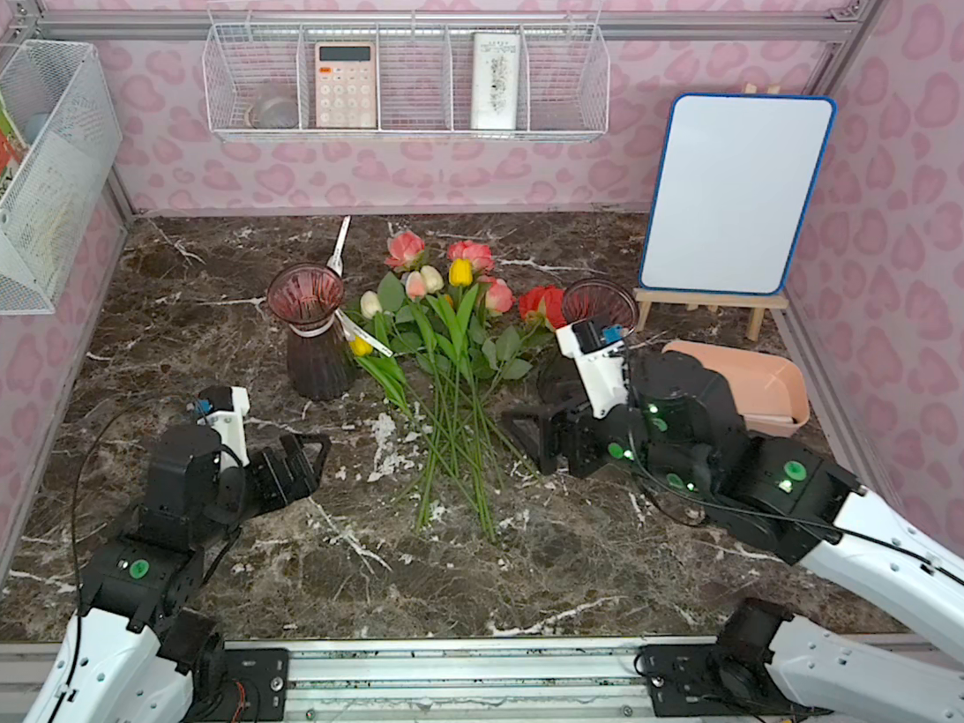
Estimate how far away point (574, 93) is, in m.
1.036
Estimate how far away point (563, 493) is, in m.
0.890
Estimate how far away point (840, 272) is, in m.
1.055
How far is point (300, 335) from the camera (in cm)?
87.2
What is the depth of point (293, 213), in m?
1.249
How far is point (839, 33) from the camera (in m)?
0.968
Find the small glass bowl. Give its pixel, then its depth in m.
(280, 112), 0.969 m
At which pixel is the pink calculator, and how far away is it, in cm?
(345, 71), 95.8 cm
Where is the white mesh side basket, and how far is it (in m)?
(15, 253), 0.732 m
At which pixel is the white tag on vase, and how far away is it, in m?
(364, 337), 0.949 m
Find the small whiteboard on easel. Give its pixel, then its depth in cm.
(727, 225), 95.6 cm
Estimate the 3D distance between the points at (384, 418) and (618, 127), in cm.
63.4
